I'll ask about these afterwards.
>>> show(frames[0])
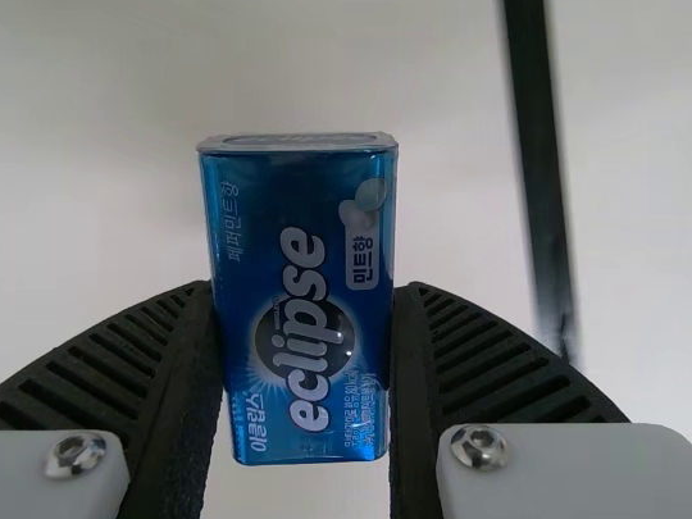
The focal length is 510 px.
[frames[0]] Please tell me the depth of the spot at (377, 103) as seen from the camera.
7.4 inches.

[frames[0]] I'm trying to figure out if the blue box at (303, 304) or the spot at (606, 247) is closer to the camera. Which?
The blue box at (303, 304).

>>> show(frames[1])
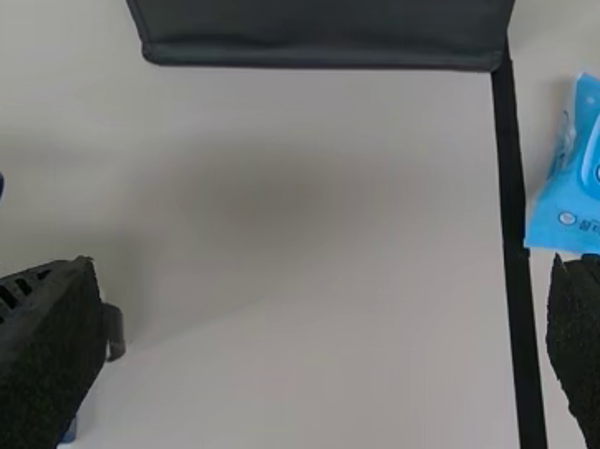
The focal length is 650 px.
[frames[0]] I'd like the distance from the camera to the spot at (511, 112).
7.5 inches.

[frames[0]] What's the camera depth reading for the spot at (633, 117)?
The spot at (633, 117) sits about 7.6 inches away.

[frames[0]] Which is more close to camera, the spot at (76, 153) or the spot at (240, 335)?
The closer one is the spot at (240, 335).

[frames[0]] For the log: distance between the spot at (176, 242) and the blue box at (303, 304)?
Just about 4.5 inches.

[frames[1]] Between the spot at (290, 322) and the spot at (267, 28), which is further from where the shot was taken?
The spot at (267, 28) is more distant.

